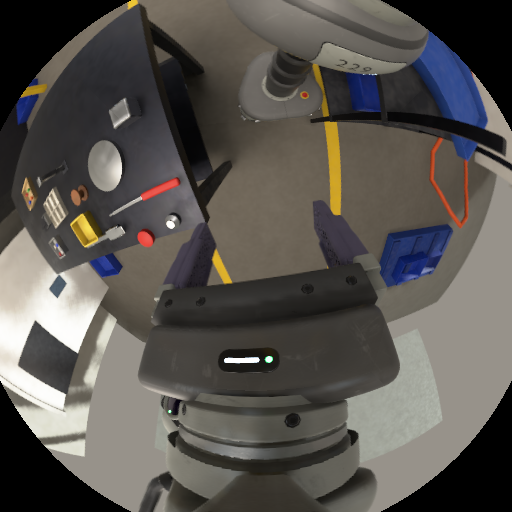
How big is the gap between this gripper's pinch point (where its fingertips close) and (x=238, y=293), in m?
0.10

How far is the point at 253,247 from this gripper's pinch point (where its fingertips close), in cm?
151.0

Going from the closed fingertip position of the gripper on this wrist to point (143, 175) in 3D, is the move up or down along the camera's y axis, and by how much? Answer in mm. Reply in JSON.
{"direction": "up", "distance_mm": 215}

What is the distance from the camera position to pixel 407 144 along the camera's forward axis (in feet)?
2.81

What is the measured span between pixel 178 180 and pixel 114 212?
0.31m

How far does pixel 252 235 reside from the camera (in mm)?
1569

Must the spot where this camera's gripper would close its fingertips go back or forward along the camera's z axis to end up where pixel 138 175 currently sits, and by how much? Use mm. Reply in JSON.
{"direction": "forward", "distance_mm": 249}

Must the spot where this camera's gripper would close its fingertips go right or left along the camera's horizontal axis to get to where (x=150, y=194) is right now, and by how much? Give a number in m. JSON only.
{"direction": "left", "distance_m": 0.322}

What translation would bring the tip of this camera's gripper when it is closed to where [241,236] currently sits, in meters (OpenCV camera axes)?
(-0.139, -0.152, 1.426)

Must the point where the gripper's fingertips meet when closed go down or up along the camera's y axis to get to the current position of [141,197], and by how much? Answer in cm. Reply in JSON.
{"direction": "up", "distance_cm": 15.4}

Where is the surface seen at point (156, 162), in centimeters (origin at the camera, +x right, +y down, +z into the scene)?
(-28.4, -26.7, 38.1)

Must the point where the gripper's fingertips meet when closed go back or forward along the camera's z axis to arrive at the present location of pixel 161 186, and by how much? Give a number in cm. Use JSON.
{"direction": "forward", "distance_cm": 26.3}

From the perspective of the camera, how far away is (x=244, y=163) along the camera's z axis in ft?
3.74

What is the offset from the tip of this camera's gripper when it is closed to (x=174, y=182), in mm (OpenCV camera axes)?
(-230, -175, 258)

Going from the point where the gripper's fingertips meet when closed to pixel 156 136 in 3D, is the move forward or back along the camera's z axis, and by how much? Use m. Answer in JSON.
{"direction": "forward", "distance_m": 0.180}

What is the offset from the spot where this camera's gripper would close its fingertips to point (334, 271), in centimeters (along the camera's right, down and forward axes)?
(2.7, 3.5, -8.7)

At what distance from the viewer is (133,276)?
2008 millimetres

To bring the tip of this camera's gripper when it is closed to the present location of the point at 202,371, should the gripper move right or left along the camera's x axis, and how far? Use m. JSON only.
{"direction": "left", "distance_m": 0.021}

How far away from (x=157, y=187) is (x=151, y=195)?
36 mm
